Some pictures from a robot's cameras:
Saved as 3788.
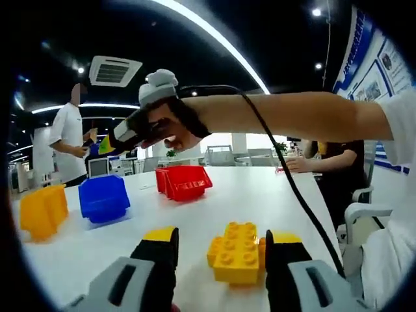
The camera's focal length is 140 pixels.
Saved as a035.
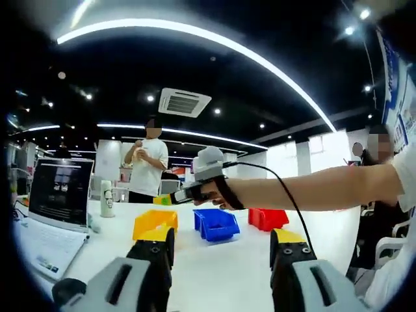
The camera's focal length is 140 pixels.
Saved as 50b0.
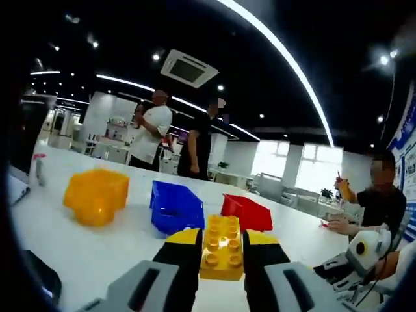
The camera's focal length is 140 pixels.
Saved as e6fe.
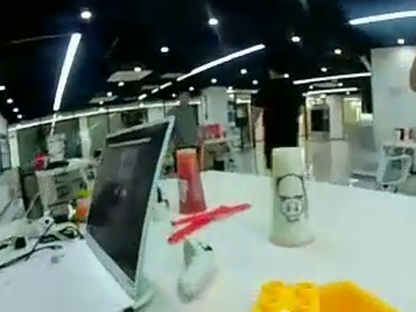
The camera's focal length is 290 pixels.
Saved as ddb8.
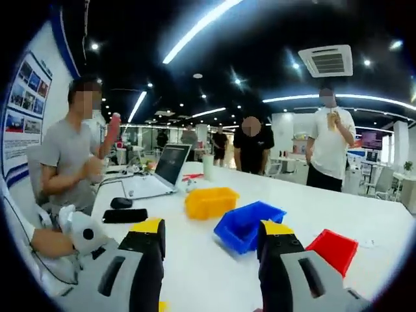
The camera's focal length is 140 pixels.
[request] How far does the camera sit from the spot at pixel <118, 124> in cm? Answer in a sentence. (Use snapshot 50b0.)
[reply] I'd estimate 291.2 cm.
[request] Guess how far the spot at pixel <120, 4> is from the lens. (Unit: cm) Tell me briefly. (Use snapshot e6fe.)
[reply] 309.5 cm.
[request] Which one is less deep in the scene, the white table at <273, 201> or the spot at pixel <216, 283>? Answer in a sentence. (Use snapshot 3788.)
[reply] The spot at pixel <216, 283> sits closer.
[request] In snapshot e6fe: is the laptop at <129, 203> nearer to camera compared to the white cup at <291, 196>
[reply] yes
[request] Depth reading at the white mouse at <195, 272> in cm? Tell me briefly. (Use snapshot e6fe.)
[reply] About 39.4 cm from the camera.
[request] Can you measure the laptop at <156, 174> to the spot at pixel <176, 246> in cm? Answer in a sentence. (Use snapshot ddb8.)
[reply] That's roughly 66.2 cm.
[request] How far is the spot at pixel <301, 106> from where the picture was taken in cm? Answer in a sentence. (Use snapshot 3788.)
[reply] That's 15.3 cm.
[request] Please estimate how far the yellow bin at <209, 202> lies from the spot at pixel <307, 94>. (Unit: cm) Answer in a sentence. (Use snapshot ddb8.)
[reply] The distance is about 400.7 cm.
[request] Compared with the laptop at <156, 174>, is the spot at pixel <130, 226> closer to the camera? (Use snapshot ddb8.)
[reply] yes
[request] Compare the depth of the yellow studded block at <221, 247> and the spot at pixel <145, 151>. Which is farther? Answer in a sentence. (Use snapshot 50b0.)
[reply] I think the spot at pixel <145, 151>.
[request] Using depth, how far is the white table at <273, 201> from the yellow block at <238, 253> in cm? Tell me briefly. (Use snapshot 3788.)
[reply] Best guess: 22.6 cm.
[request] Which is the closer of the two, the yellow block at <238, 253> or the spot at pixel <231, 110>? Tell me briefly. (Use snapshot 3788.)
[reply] Looks like the yellow block at <238, 253>.
